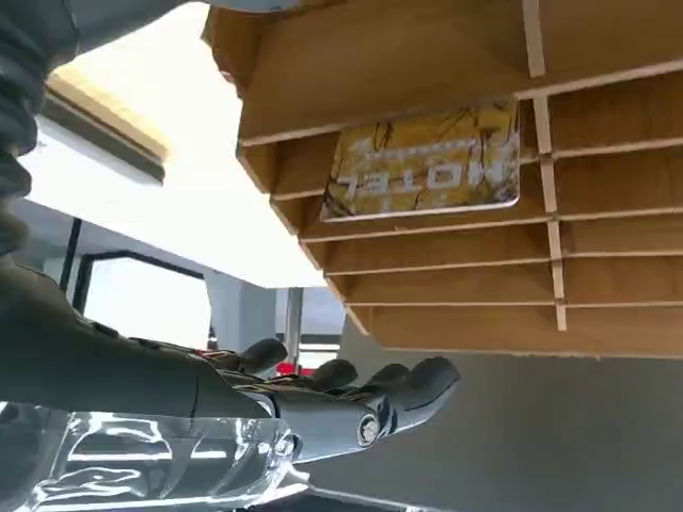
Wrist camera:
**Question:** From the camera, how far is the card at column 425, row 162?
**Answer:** Depth: 0.124 m.

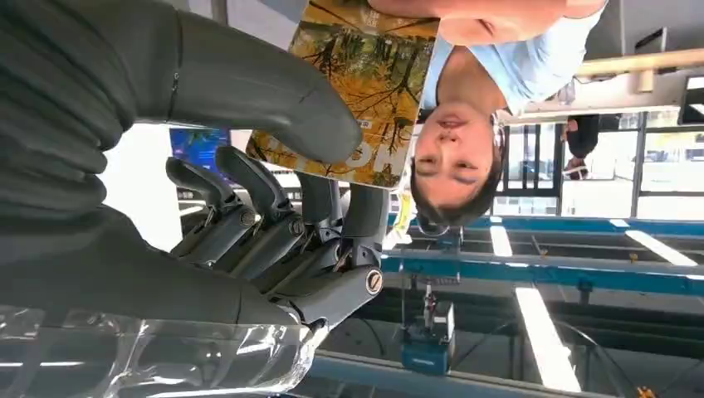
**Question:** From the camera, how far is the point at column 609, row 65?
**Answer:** Depth: 2.035 m.

